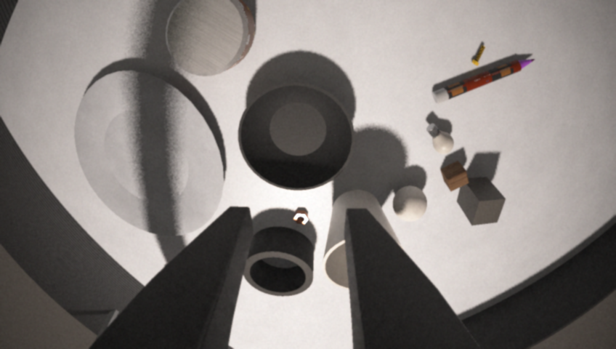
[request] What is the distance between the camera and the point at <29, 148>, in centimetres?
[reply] 32.5 cm.
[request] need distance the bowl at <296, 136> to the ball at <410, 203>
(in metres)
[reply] 0.148 m.
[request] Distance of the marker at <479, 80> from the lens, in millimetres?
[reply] 246 mm.
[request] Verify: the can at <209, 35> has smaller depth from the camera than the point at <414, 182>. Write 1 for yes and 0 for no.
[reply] 1
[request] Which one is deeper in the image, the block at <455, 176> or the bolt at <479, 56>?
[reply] The block.
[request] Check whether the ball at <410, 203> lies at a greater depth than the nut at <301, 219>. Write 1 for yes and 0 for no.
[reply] 0
